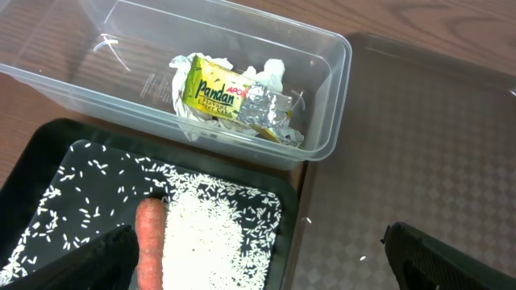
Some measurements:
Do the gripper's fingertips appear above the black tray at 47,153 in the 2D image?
no
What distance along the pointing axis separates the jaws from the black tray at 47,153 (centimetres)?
16.6 centimetres
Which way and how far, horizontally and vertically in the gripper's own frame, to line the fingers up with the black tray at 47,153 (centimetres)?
left: 22.0 centimetres, down: 5.4 centimetres
